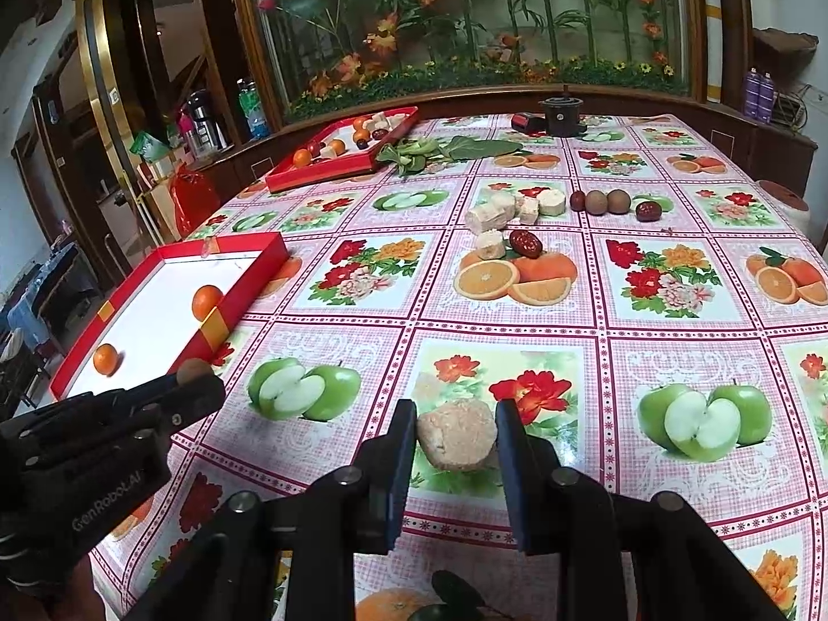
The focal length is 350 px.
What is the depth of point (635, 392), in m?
0.169
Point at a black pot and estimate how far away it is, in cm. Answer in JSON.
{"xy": [560, 111], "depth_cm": 46.2}
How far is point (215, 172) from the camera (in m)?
1.231
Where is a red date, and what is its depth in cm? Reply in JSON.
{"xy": [522, 242], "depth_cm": 25.9}
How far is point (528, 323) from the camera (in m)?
0.216
